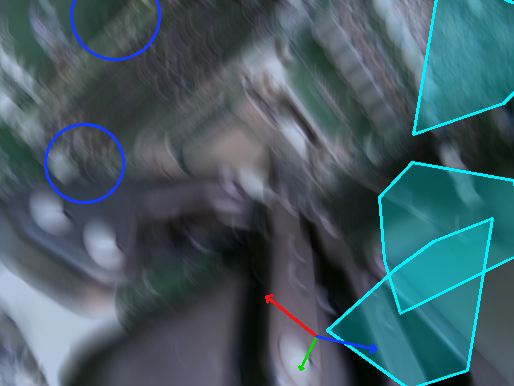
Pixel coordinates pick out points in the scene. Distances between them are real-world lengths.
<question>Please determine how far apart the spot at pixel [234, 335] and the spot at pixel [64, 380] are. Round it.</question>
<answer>Just about 3 cm.</answer>
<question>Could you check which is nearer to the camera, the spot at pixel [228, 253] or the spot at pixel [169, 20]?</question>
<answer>The spot at pixel [228, 253], by the look of it.</answer>
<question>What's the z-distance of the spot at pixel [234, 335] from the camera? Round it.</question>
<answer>7 cm or so.</answer>
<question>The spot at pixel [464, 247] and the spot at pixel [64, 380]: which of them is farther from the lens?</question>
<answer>The spot at pixel [464, 247].</answer>
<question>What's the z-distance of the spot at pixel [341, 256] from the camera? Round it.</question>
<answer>Somewhere near 11 cm.</answer>
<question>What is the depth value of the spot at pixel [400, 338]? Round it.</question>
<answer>Looks like 8 cm.</answer>
